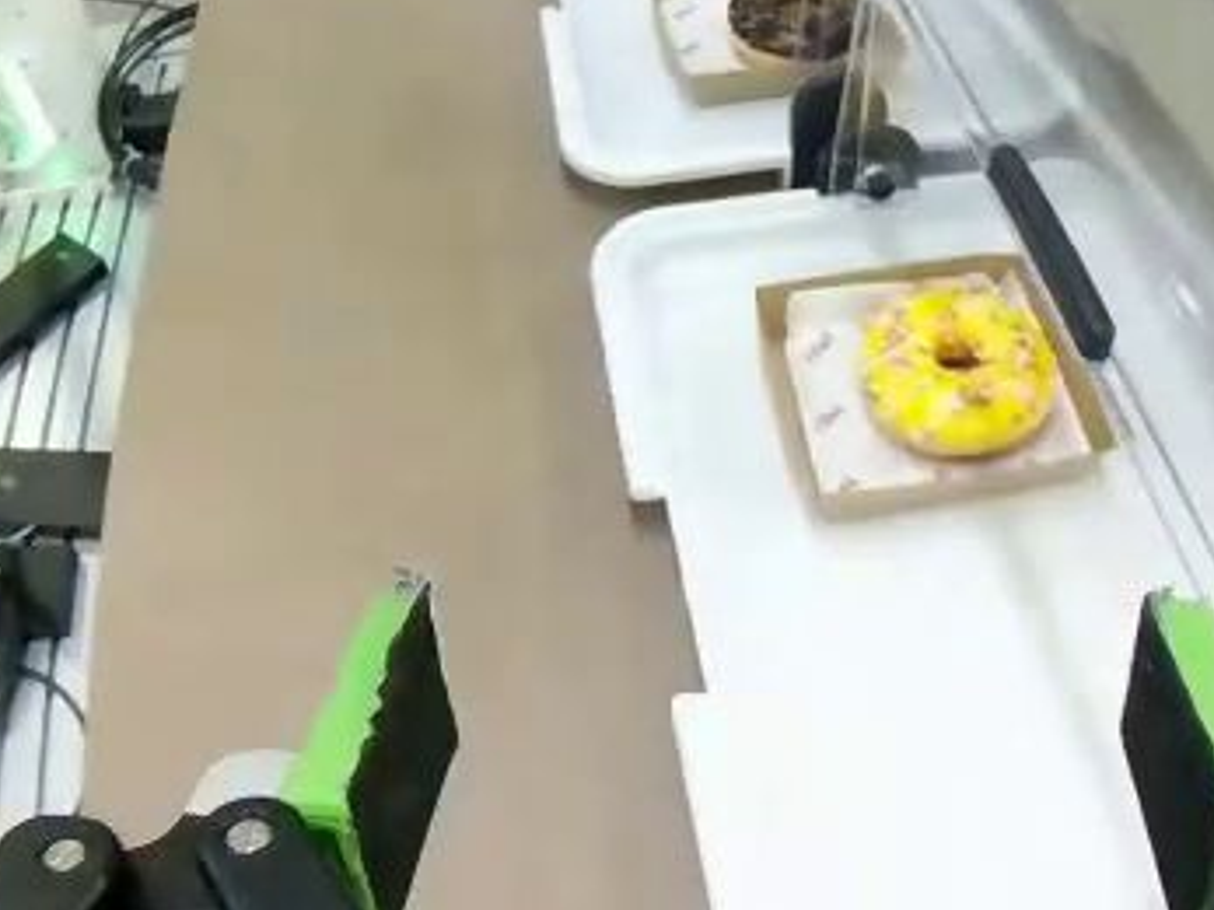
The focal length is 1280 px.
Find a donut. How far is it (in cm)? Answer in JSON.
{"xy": [956, 369], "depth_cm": 59.3}
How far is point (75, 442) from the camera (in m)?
0.766
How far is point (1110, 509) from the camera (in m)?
0.561
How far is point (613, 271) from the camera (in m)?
0.645
